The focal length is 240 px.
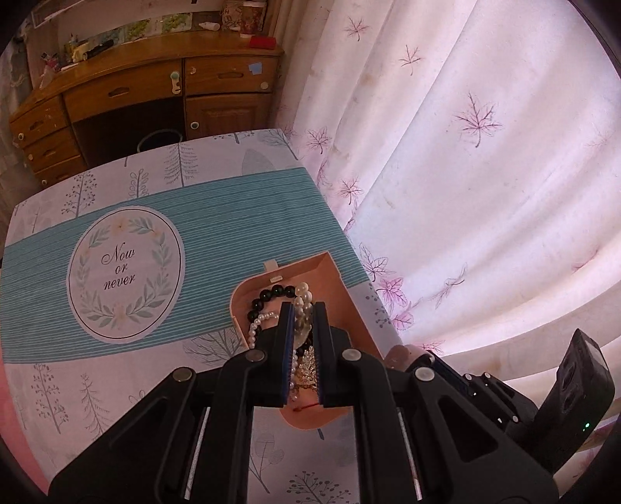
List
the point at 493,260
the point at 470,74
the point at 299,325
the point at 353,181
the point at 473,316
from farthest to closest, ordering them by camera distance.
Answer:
the point at 353,181, the point at 473,316, the point at 493,260, the point at 470,74, the point at 299,325

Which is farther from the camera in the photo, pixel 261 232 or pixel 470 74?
pixel 261 232

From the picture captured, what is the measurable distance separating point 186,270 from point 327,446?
0.28m

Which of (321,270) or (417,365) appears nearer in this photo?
(417,365)

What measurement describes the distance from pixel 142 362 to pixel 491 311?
441 millimetres

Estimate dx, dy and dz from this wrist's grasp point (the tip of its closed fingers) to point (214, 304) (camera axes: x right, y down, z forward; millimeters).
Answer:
(-109, 39, 139)

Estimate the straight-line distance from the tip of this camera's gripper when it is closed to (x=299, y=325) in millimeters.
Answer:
16

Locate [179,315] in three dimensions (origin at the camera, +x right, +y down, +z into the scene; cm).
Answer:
(-15.1, 8.7, 25.0)

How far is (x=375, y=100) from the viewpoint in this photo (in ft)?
1.24

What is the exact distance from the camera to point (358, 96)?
1.286 ft

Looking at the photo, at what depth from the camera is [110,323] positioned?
21.4 cm

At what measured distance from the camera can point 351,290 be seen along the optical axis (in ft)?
1.06

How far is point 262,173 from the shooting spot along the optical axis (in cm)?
39.5

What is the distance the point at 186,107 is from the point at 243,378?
36.79 inches

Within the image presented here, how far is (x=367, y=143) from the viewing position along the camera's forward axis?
46.4 cm

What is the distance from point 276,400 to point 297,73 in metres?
0.76

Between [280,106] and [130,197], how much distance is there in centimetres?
63.3

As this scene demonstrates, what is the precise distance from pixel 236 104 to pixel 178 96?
229 millimetres

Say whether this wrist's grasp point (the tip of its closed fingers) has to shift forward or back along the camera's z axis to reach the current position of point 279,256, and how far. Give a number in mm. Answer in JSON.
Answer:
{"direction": "forward", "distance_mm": 193}

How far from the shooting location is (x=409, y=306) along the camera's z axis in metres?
0.46

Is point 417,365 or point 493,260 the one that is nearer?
point 417,365

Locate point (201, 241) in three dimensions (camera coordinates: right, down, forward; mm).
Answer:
(-140, -2, 305)

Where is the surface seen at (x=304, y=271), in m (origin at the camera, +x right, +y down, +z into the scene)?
(0.000, 0.037, 0.307)

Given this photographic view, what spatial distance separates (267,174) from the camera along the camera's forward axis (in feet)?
1.30

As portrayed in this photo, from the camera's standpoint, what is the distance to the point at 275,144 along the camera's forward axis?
44.3 cm

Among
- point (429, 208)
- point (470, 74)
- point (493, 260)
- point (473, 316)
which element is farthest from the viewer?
point (429, 208)

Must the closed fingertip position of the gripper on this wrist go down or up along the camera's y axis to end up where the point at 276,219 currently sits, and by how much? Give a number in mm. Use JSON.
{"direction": "up", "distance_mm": 70}
